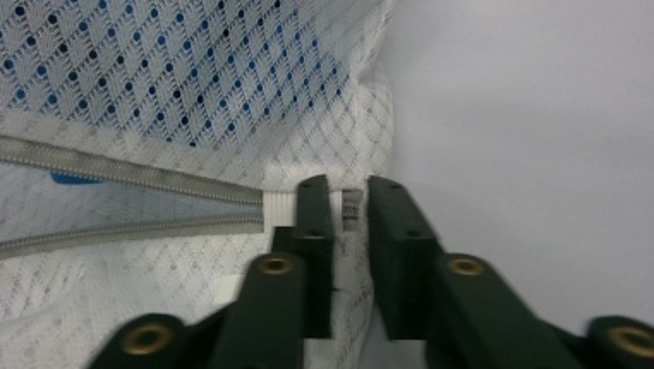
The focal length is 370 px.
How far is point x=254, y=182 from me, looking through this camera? Looks like 11.4 centimetres.
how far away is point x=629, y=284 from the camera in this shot Point x=629, y=284 sits about 9.8 centimetres away.
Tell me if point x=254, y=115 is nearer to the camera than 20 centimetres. yes
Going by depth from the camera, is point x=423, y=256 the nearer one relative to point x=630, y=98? yes
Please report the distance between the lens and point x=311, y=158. Its depth is about 11.5 centimetres.
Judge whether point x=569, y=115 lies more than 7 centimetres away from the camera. yes
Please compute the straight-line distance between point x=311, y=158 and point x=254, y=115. It's about 2.3 centimetres.
